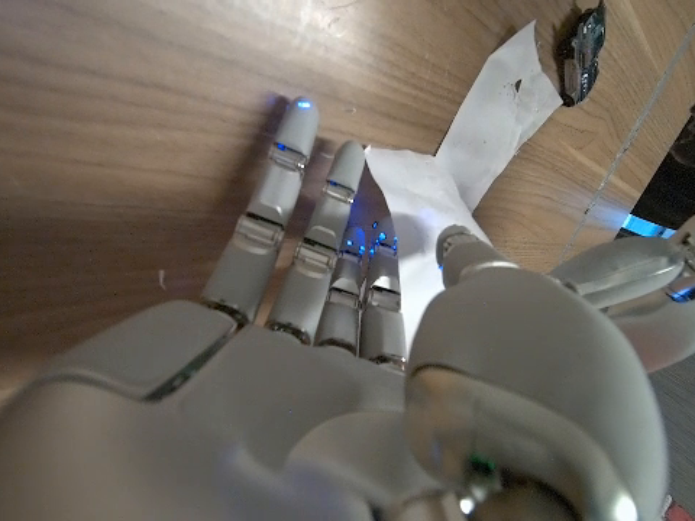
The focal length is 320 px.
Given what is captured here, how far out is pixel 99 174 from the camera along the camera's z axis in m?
0.121

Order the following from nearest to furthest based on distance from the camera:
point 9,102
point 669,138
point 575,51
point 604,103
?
point 9,102 < point 575,51 < point 604,103 < point 669,138

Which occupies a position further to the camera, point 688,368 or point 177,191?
point 688,368

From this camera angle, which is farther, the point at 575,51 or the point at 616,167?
the point at 616,167

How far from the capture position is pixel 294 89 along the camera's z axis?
144mm

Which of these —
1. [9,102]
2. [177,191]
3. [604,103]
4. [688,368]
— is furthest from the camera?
[688,368]

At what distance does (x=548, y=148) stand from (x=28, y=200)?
343 mm

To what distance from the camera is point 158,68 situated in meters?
0.117

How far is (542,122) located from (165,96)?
25.8 centimetres

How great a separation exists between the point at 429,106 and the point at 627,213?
551 millimetres

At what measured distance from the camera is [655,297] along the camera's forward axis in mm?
160

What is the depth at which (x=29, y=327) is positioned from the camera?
0.131 metres

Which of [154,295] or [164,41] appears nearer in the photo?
[164,41]

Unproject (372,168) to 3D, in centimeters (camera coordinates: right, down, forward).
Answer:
(1.4, -4.4, 17.0)

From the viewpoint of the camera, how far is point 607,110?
1.043 ft

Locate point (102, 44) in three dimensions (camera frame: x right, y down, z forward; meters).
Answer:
(-0.076, -0.062, 0.108)

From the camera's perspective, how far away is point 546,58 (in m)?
0.227

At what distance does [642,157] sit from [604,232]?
0.371ft

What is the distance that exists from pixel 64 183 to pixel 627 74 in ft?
1.450

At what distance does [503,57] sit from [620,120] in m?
0.254

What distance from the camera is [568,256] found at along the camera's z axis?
0.459 m

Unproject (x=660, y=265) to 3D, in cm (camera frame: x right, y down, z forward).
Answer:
(15.2, 0.2, 14.6)

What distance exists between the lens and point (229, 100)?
0.133 metres
